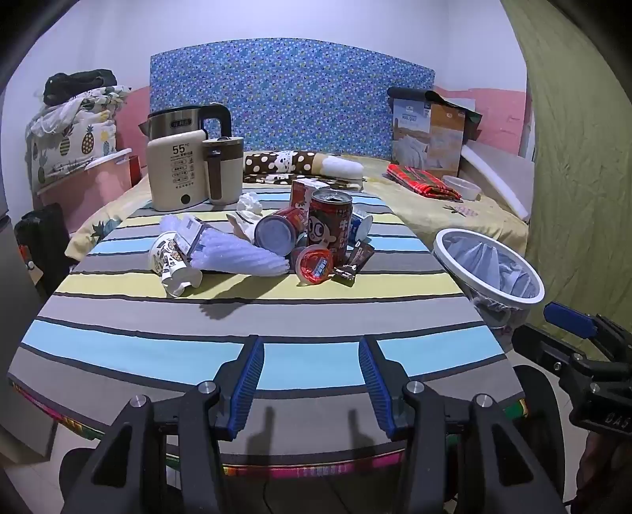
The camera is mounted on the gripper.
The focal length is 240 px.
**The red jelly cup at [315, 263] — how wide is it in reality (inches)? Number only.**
1.7

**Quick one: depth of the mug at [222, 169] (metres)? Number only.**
0.407

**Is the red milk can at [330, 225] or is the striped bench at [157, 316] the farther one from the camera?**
red milk can

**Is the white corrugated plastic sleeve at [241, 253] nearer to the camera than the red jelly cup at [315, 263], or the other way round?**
white corrugated plastic sleeve

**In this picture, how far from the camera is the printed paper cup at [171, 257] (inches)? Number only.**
9.2

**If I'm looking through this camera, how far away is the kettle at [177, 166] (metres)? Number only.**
0.390

